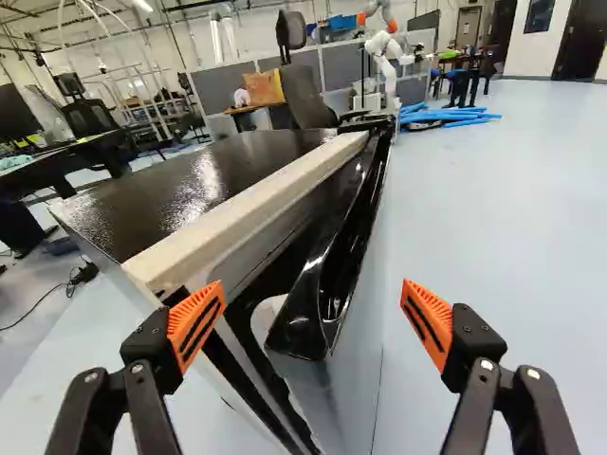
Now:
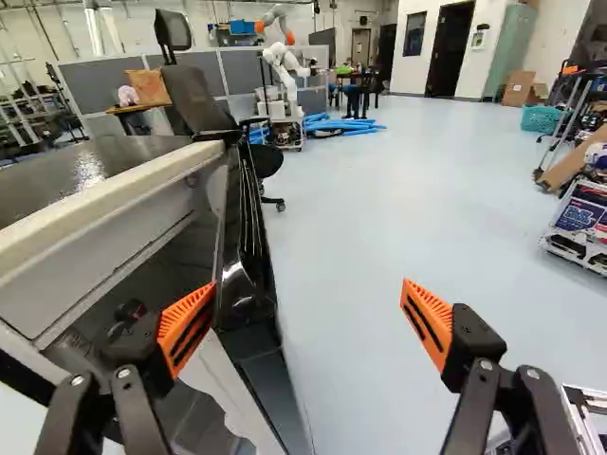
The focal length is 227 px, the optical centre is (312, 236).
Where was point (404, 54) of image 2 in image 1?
[525, 31]
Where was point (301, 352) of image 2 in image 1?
[395, 361]
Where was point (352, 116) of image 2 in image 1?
[456, 104]
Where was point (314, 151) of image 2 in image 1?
[409, 145]
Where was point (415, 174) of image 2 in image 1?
[544, 174]
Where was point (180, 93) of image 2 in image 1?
[292, 91]
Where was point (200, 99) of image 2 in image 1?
[307, 95]
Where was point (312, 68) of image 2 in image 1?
[417, 55]
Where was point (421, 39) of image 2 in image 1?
[550, 12]
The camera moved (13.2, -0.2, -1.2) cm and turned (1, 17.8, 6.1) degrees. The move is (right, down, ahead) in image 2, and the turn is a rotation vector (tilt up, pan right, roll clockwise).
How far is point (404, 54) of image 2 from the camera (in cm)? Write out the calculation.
In image 1: (525, 31)
Lens distortion: too large to triangulate
Estimated depth ≈ 664.8 cm
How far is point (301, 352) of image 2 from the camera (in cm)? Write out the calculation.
In image 1: (395, 361)
Lens distortion: small
Corrected for the turn = (395, 361) rotated by (-1, -17.8, -6.1) degrees = (334, 352)
Shift in x = 334 - 301 = 33 px
Pixels from centre = 334 - 312 = 22 px
Depth = (focal length * move right - pixels from centre * move ahead) / shift = (227 * 13.2 - 22 * (-1.2)) / 33 = (2996.4 - (-26.4)) / 33 = 3022.8 / 33 = 91.6 cm
